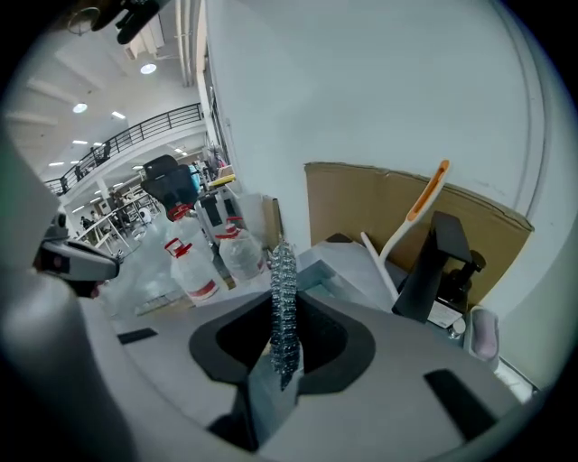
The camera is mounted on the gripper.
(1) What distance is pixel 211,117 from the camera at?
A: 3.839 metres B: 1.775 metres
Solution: A
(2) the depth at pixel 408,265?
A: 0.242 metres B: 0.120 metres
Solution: A
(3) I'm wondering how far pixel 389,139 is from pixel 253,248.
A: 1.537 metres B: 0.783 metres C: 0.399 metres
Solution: B
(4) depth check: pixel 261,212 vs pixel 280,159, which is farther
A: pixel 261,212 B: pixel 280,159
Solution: A
